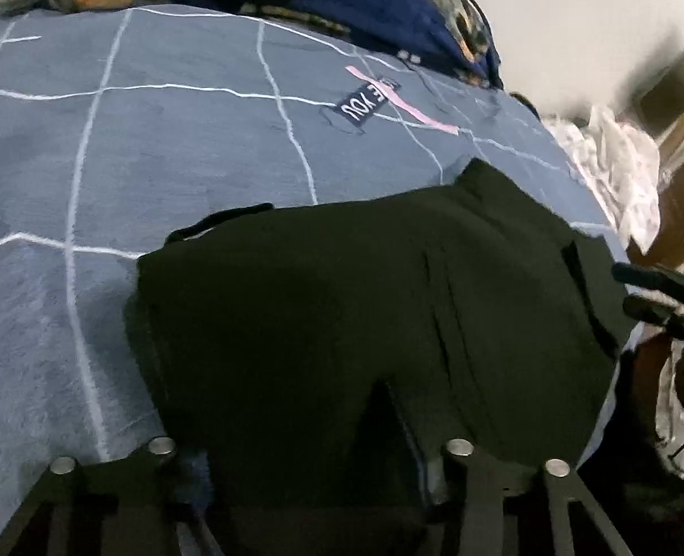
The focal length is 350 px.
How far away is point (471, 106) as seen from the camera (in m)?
0.434

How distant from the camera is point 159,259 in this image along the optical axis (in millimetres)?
88

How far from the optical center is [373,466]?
96mm

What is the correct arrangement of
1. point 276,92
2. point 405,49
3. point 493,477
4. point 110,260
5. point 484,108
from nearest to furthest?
point 493,477 → point 110,260 → point 276,92 → point 405,49 → point 484,108

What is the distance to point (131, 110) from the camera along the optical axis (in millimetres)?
152

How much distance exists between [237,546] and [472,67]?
25.35 inches

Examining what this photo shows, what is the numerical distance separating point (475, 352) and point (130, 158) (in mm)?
192

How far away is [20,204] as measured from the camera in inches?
3.61

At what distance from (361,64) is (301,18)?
0.085 meters

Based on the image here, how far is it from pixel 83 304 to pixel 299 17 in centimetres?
35.5

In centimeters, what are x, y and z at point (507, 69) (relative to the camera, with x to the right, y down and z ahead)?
(46.4, -56.6, 73.8)

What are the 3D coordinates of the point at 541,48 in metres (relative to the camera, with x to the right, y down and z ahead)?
(0.576, -0.638, 0.686)

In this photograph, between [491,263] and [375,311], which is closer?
[375,311]

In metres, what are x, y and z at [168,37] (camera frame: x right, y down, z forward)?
(-0.130, -0.192, 0.197)

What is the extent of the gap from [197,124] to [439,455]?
195 mm

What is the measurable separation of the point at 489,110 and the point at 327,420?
0.557 metres

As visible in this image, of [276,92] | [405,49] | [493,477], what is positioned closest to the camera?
[493,477]

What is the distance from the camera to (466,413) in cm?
14.4

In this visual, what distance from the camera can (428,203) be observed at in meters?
0.188

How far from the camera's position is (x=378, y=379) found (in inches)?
4.35

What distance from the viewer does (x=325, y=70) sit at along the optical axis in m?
0.273

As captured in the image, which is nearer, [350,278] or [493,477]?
[493,477]

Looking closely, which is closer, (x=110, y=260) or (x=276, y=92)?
(x=110, y=260)
